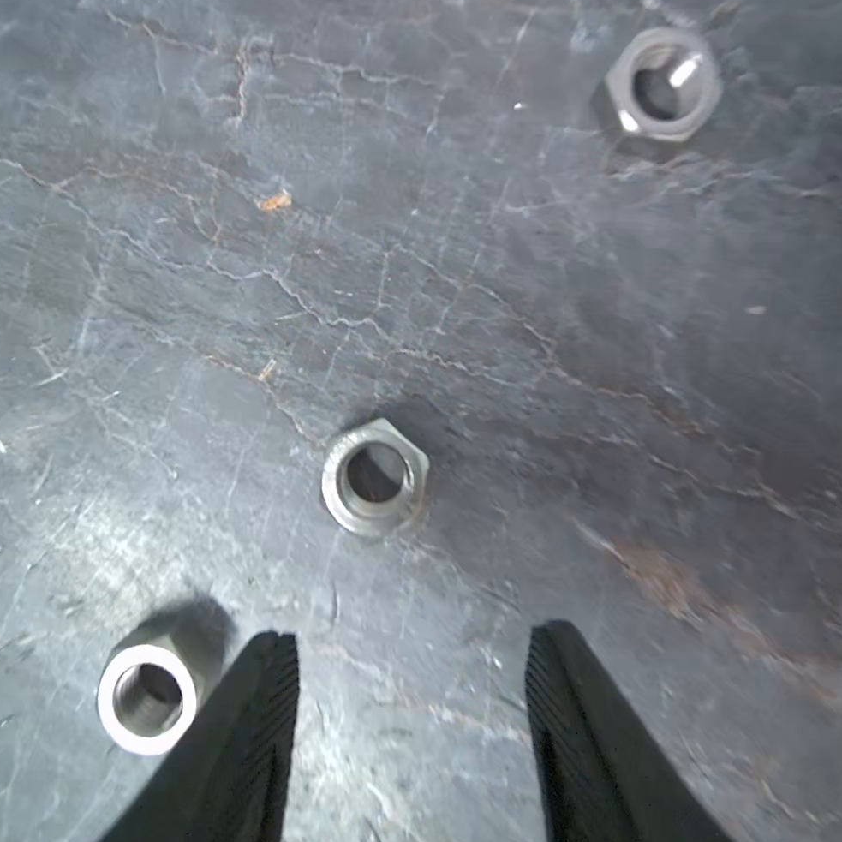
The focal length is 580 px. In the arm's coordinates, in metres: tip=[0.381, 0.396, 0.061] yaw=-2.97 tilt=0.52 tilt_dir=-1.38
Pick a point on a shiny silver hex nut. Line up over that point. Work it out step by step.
Shiny silver hex nut: pixel (662, 83)
Where the gripper would land: (419, 587)
Offset right in the image ≈ 0.056 m
Offset up in the image ≈ 0.111 m
Image right, in the arm's axes = (cos(yaw), sin(yaw)) = (cos(-2.97), sin(-2.97)) = (-0.985, -0.171)
Image up, in the arm's axes = (-sin(yaw), cos(yaw)) = (0.171, -0.985)
Move = offset right × image right + offset up × image up = 0.056 × (-0.985, -0.171) + 0.111 × (0.171, -0.985) = (-0.036, -0.119) m
New position = tip + move = (0.381, 0.396) + (-0.036, -0.119) = (0.345, 0.277) m
Length of the move = √((-0.036)² + (-0.119)²) = 0.124 m
Already lined up (within 0.02 m)? 0.124 ≥ 0.02, so no
